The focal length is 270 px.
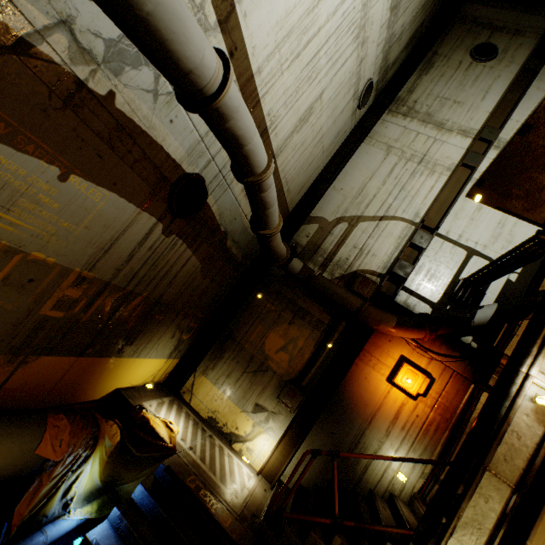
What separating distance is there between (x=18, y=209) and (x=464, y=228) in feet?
30.6

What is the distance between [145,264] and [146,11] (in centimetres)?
359

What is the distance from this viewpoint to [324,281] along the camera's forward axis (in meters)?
7.11

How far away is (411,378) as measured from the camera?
6.54 m

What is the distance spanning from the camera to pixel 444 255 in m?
7.48

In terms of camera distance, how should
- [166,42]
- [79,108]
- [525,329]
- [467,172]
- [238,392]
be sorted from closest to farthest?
[166,42] → [79,108] → [525,329] → [238,392] → [467,172]

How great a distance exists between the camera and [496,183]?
14.1ft

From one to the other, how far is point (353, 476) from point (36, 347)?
6867 mm

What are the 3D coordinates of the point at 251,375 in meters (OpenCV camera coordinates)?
(-0.57, 2.82, 7.48)

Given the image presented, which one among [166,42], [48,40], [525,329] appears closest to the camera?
[166,42]

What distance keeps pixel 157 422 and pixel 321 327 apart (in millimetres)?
4488

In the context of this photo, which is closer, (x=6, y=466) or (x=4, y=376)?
(x=6, y=466)

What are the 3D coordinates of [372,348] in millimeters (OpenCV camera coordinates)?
(2606, 1985, 7098)

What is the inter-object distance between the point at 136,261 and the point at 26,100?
248 cm

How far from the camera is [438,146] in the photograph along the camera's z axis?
853 cm

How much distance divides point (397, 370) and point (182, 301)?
18.2ft

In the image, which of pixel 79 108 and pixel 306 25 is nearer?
pixel 79 108

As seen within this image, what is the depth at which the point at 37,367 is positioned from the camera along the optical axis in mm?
4078

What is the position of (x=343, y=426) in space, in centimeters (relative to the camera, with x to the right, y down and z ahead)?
(175, 377, 669)

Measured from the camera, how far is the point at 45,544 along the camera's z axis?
3623mm

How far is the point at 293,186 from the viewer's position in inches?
306

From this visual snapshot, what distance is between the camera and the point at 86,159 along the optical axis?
3.14 m

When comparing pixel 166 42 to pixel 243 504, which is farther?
pixel 243 504
